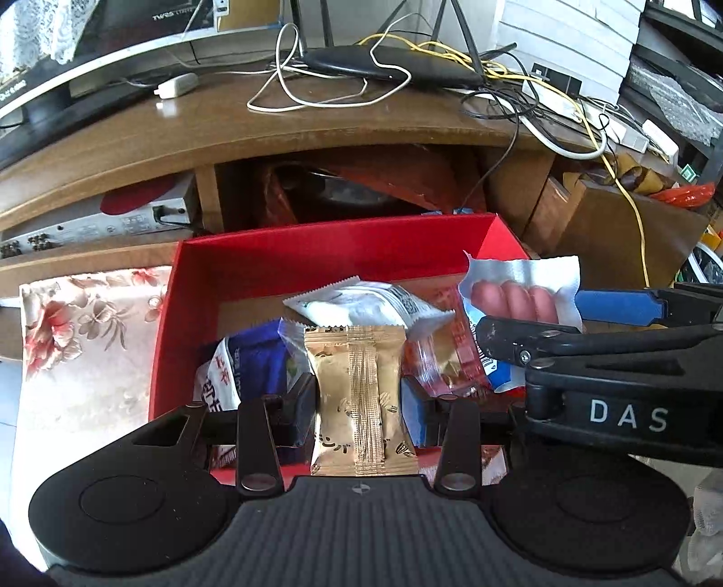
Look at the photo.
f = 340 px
### Please tell me the depth of the open red box @ (270, 257) as seen from the camera. No need to be exact. Write N/A for anything that's not in the picture.
about 27 cm

### Check whether the camera can see a floral cloth.
yes

### Where in the image can you see the gold snack packet? Write N/A for anything that's not in the picture.
(356, 388)

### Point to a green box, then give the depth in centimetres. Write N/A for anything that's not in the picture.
N/A

### What's the distance between pixel (257, 168) and the blue packet @ (252, 356)? No need to be exact. Write N/A for anything that's not in the picture.
about 22 cm

